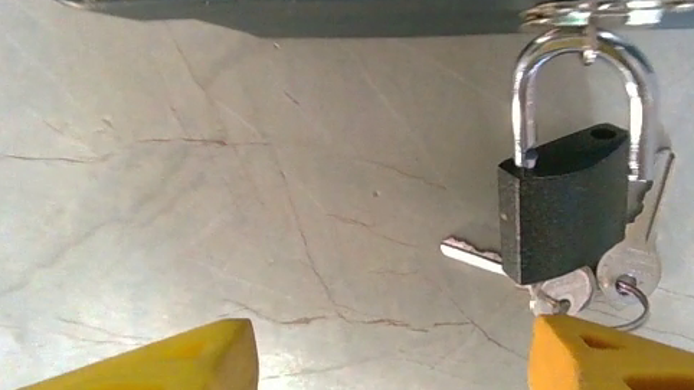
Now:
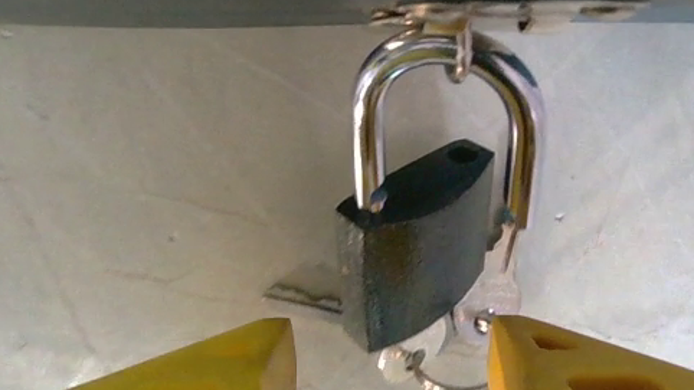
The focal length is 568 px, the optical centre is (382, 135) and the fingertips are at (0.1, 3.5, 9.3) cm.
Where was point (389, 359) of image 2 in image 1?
[538, 301]
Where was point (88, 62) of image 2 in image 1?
[327, 64]
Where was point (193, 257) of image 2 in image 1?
[390, 210]
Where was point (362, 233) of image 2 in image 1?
[517, 182]
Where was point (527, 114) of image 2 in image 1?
[645, 95]
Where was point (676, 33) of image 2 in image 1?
out of view
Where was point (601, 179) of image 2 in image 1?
out of view
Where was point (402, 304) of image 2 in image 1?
[547, 246]
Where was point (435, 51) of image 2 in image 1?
[569, 42]
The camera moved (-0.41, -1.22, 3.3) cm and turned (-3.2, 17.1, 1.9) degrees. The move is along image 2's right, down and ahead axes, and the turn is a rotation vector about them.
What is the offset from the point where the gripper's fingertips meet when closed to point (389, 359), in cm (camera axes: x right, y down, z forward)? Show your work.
Same point in image 1: (538, 301)
Lens distortion: small
With the camera's turn undone = (538, 301) rotated by (3.2, -17.1, -1.9) degrees = (368, 259)
Parallax in y = 259 - 359 = -100 px
Pixels from centre = 259 - 135 = 124 px
Depth = (focal length * move down - pixels from centre * move ahead) / parallax = (568 * (-1.22) - 124 * 3.3) / (-100) = (-692.96 - 409.2) / (-100) = -1102.16 / (-100) = 11.0 cm
Right of the camera = (x - centre x) * depth / focal length = (389 - 382) * 11.0 / 568 = 0.1 cm
Down from the camera = (y - centre y) * depth / focal length = (359 - 135) * 11.0 / 568 = 4.3 cm
Offset = (right, down, depth) - fingertips = (0.1, 4.3, 11.0) - (0.1, 3.5, 9.3) = (0.0, 0.8, 1.7) cm
Would the fingertips close on that exact spot? maybe
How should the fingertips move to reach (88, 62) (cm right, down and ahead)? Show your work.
Same point in image 1: (327, 64)
Lens distortion: too large to triangulate
Depth: about 10.4 cm
Right of the camera = (x - centre x) * depth / focal length = (88 - 382) * 10.4 / 568 = -5.4 cm
Down from the camera = (y - centre y) * depth / focal length = (62 - 135) * 10.4 / 568 = -1.3 cm
Offset = (right, down, depth) - fingertips = (-5.4, -1.3, 10.4) - (0.1, 3.5, 9.3) = (-5.5, -4.8, 1.1) cm
Would the fingertips close on that exact spot? no
